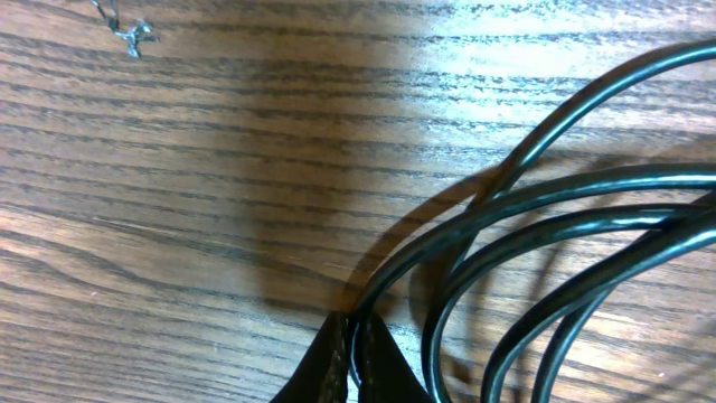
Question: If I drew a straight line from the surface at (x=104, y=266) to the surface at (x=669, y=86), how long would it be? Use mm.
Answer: 141mm

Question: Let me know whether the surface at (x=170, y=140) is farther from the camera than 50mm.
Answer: yep

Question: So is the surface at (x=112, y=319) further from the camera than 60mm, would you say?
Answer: yep

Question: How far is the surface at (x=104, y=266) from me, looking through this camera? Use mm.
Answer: 93mm

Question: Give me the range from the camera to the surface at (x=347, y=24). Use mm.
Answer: 76mm

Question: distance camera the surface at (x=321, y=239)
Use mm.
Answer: 90mm

